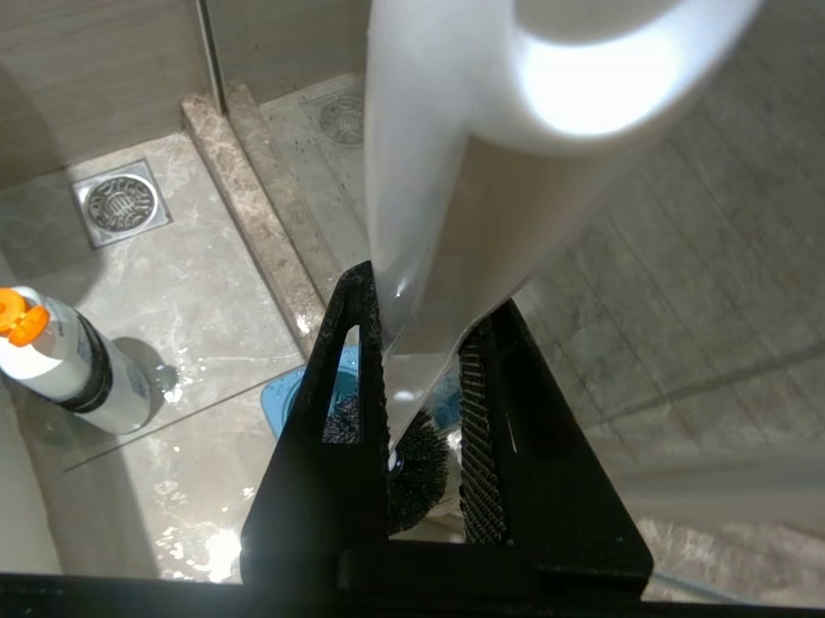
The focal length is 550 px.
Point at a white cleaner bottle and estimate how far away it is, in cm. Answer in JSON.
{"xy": [50, 350], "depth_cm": 38.9}
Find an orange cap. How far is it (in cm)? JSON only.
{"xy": [1, 314], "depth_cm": 36.3}
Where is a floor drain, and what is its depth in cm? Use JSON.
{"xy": [340, 114], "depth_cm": 76.9}
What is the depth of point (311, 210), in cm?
67.1
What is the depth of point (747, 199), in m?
0.792
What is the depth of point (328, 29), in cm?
69.1
